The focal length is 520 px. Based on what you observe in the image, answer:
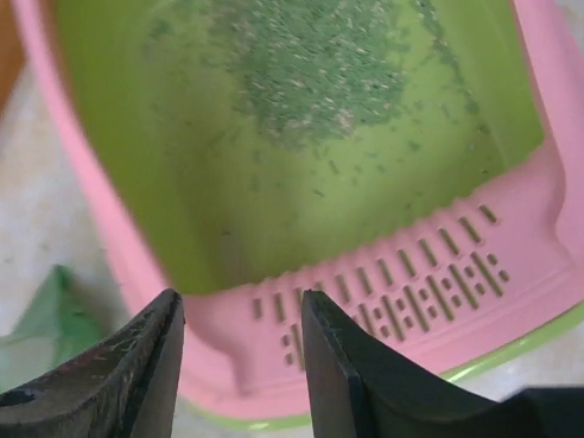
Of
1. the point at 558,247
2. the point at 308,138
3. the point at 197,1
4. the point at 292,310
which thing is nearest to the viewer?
the point at 558,247

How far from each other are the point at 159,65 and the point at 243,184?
121mm

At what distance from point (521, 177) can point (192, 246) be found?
226mm

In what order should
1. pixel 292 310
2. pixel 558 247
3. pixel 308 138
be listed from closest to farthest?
1. pixel 558 247
2. pixel 292 310
3. pixel 308 138

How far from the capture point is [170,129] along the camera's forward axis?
39.8cm

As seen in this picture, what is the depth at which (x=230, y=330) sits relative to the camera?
279 millimetres

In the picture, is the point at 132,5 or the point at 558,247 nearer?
the point at 558,247

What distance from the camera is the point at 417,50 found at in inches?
14.81

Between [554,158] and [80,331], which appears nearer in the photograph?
[554,158]

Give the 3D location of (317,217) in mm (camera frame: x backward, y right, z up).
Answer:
(-377, 18, 1)

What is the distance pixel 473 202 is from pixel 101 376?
23.6 centimetres

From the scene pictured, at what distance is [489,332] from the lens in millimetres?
262

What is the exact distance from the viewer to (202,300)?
291 millimetres

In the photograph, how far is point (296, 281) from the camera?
0.291m

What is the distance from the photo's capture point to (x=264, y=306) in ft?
0.937

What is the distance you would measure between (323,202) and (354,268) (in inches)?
4.01

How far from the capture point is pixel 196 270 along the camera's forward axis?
0.376m

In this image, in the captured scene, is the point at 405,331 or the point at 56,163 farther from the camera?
the point at 56,163

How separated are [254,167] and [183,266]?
0.297 ft

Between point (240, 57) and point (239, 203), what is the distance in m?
0.114

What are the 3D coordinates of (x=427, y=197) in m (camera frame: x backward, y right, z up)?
(-0.366, 0.094, 0.015)

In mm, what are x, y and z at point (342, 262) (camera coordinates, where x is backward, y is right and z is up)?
(-289, 28, -25)

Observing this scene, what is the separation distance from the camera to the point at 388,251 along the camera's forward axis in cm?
28.2
